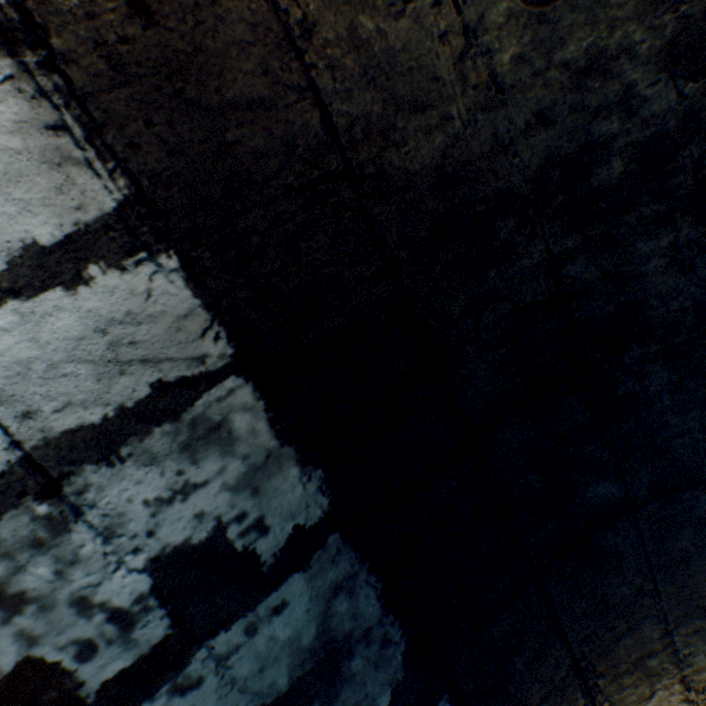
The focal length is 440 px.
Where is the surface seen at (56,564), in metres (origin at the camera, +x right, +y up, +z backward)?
(-0.45, -0.32, -0.72)

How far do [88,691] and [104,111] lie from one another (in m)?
0.90

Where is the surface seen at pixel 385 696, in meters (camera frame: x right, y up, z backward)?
(0.08, -0.77, -1.06)

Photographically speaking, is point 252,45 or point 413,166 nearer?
point 252,45

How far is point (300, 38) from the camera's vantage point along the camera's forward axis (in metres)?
0.72

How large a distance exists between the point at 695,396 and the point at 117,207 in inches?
51.5

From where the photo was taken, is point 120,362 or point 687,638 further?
point 687,638

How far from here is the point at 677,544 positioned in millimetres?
1294

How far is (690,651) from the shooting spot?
1.47m

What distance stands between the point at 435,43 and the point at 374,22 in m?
0.12

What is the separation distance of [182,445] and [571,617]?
121 centimetres

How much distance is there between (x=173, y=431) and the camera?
0.76 m

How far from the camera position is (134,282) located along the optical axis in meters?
0.69

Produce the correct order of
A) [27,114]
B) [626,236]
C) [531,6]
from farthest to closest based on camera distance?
[626,236] > [531,6] > [27,114]

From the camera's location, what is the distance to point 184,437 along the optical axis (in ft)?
2.52

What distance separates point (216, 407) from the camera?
783mm

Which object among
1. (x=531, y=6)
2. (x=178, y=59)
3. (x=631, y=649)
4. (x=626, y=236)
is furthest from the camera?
(x=631, y=649)

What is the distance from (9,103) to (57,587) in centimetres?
70

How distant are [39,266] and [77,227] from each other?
74mm

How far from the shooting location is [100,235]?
0.66 m

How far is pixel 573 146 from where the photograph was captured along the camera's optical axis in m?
0.86

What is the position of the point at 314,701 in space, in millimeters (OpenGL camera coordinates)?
(-76, -715, -976)

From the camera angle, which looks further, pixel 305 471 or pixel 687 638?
pixel 687 638
